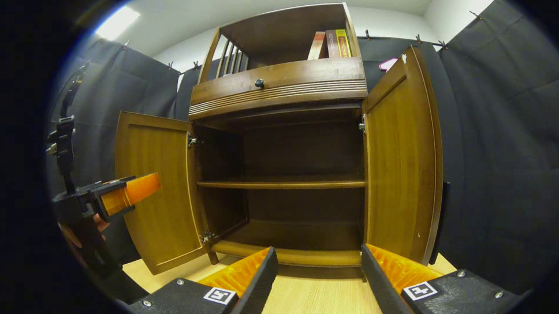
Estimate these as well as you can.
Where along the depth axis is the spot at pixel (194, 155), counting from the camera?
Looks like 24.1 in.

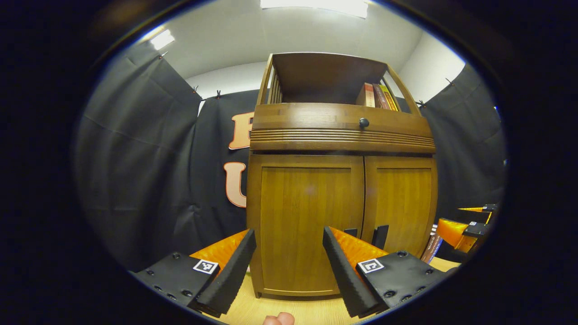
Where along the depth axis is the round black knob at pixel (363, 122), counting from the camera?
Looks like 12.0 in.

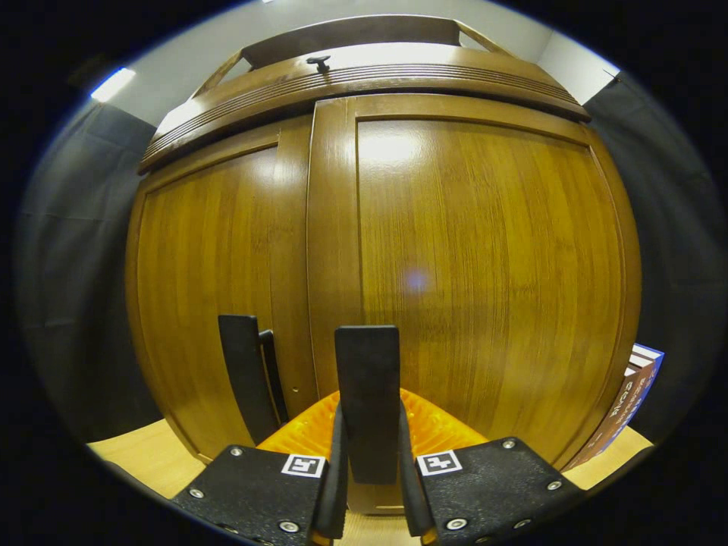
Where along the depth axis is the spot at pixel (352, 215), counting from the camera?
Looks like 6.1 in.

